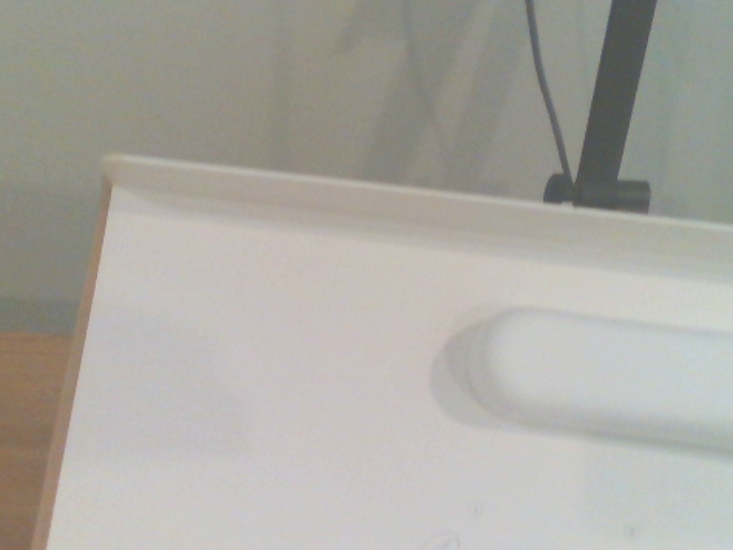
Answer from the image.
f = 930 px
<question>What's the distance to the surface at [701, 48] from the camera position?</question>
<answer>It's roughly 0.745 m from the lens.</answer>
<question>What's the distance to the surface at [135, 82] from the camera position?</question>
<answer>It's roughly 0.790 m from the lens.</answer>
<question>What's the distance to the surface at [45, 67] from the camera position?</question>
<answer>It's roughly 0.785 m from the lens.</answer>
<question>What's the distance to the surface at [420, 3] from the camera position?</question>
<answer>It's roughly 0.736 m from the lens.</answer>
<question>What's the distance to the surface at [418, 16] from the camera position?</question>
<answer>It's roughly 0.742 m from the lens.</answer>
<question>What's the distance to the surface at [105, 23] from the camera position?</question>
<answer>It's roughly 0.758 m from the lens.</answer>
